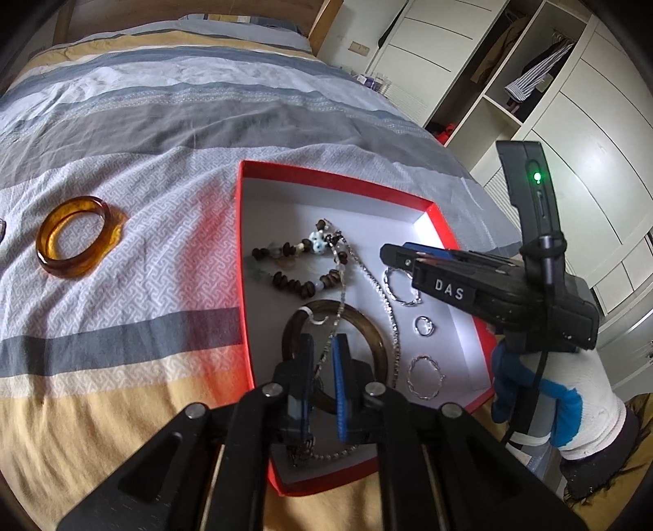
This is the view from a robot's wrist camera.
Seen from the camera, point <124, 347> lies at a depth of 10 cm.
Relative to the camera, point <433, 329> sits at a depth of 20 cm.
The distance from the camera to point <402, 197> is 23 cm.
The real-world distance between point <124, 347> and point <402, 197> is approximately 26 cm.
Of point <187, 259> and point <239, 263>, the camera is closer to point <239, 263>.
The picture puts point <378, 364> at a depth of 16 cm.
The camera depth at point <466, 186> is 44 cm.
